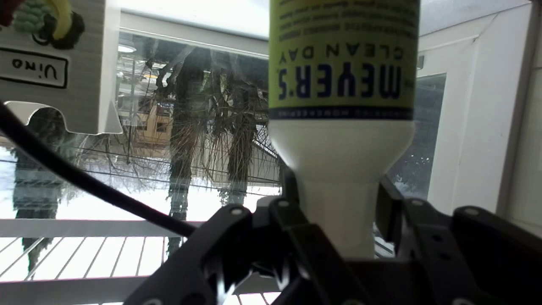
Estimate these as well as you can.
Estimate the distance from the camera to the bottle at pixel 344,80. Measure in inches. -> 4.5 inches
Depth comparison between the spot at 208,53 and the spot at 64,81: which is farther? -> the spot at 208,53
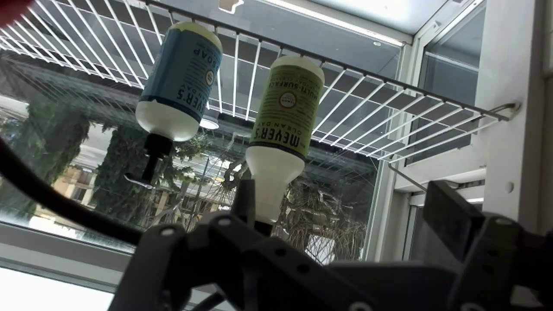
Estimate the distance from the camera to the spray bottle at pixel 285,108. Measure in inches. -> 13.4 inches
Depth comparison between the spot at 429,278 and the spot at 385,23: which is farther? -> the spot at 385,23
